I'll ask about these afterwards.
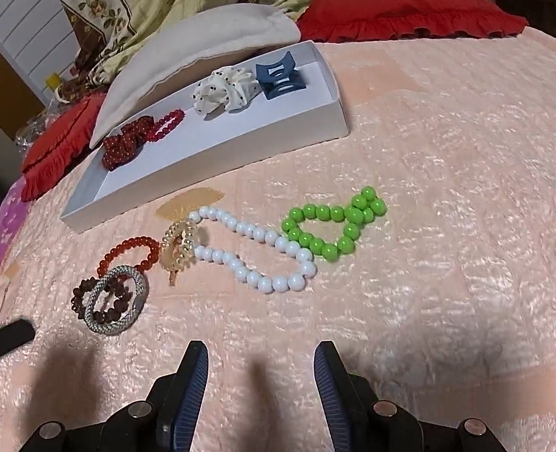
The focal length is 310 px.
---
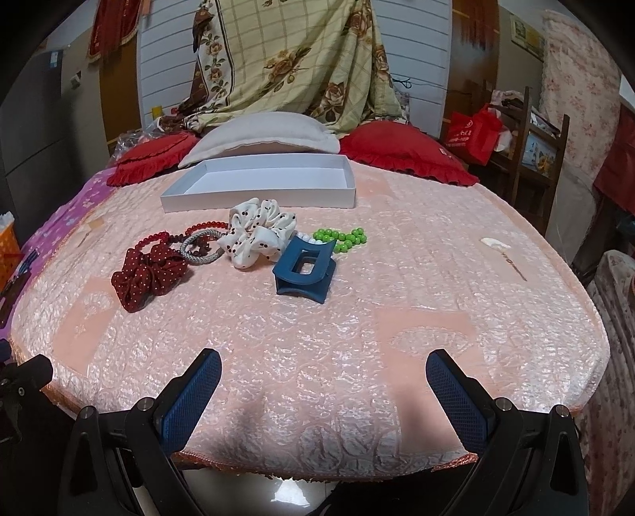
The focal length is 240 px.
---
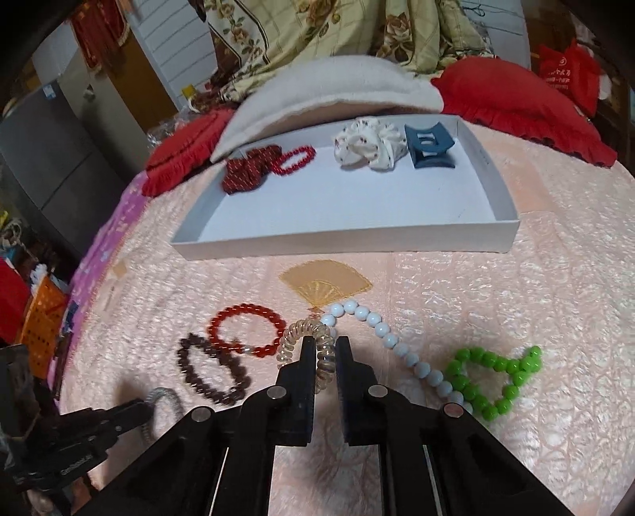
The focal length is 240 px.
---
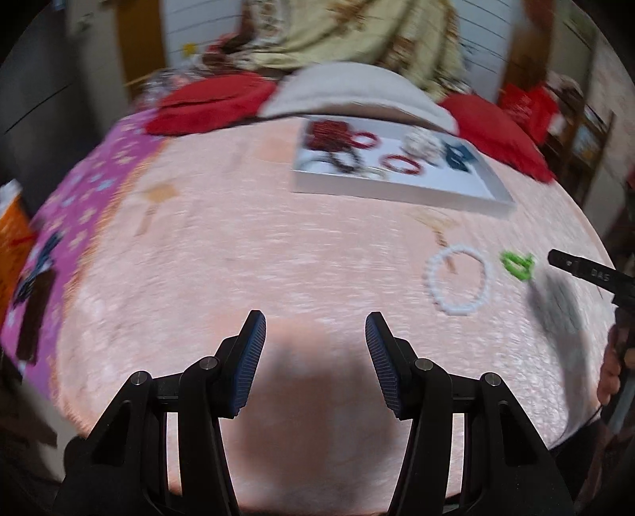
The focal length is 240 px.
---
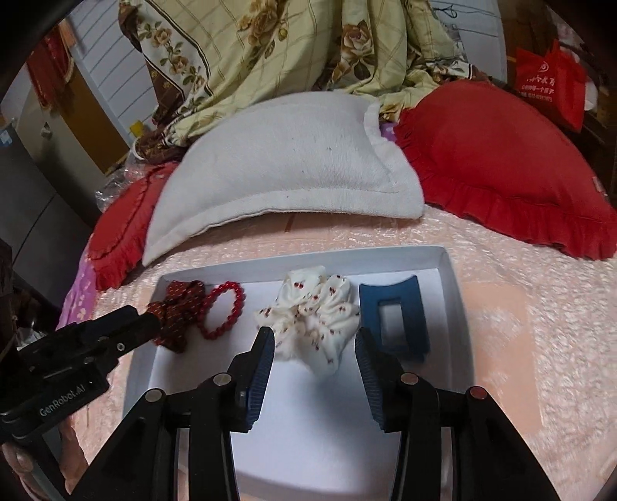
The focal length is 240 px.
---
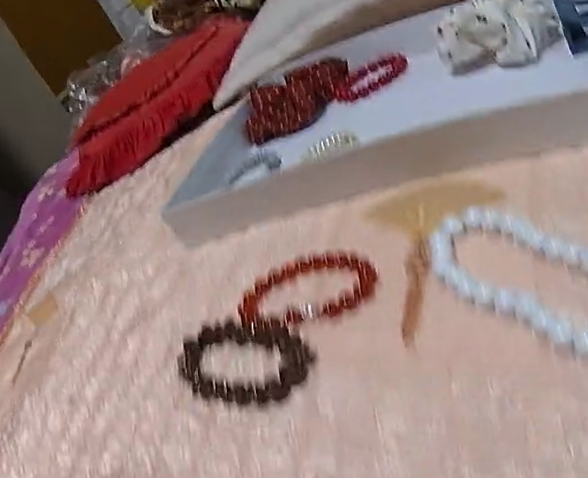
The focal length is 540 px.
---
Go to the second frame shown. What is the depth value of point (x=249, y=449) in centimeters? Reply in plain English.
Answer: It's about 13.0 centimeters away.
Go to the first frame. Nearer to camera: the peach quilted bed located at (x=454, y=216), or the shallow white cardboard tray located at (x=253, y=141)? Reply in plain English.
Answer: the peach quilted bed
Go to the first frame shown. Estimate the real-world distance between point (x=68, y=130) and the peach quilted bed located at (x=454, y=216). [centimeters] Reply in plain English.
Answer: Around 66.1 centimeters.
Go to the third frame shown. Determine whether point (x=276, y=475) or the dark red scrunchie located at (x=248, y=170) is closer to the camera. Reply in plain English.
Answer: The closer one is point (x=276, y=475).
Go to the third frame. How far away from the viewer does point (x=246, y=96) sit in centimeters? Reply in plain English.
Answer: Looks like 64.6 centimeters.
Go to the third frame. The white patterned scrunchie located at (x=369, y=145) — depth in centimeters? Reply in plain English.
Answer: Approximately 21.4 centimeters.
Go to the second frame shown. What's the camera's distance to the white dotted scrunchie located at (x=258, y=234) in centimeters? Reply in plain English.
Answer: 23.4 centimeters from the camera.
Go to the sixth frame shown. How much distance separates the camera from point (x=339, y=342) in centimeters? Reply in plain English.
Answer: It's roughly 21.7 centimeters from the lens.
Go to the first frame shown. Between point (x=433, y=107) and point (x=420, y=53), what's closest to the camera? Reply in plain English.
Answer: It's point (x=433, y=107).
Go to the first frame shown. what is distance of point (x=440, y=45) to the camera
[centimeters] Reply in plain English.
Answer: Roughly 31.9 centimeters from the viewpoint.
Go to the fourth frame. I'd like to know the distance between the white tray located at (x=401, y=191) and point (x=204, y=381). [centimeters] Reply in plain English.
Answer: The distance is about 29.1 centimeters.
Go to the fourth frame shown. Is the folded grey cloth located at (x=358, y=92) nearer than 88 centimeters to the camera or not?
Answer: Yep.
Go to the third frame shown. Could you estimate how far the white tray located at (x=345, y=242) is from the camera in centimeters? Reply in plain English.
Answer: It's 18.0 centimeters away.
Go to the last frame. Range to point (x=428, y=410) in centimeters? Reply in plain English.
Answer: I'd say 16.7 centimeters.
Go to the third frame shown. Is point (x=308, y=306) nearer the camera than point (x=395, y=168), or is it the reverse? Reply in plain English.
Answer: Point (x=308, y=306) is in front.
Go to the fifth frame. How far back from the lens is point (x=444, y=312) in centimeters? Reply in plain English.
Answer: Estimated at 17.8 centimeters.
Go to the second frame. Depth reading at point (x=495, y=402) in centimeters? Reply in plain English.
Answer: That's 6.0 centimeters.
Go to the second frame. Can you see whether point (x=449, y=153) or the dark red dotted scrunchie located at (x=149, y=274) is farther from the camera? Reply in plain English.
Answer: Point (x=449, y=153) is further away.
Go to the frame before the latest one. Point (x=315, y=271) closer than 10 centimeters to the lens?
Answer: Nope.
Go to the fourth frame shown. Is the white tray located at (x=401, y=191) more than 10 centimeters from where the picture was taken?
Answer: Yep.
